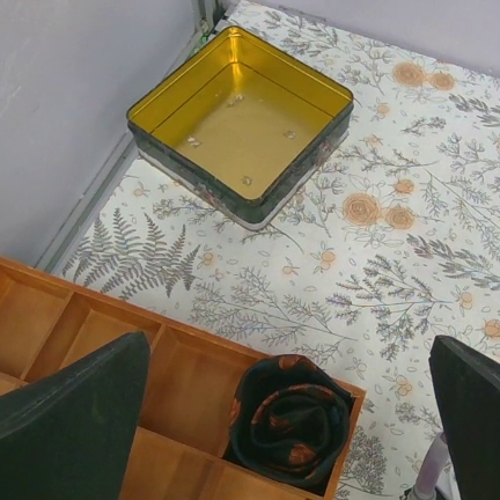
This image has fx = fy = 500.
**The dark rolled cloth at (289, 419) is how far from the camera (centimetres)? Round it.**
38cm

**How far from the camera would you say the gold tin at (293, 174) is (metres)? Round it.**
0.49m

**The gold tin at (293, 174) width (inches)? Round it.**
7in

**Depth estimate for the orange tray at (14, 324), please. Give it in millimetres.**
443mm

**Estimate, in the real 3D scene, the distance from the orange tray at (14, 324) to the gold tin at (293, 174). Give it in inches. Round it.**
11in

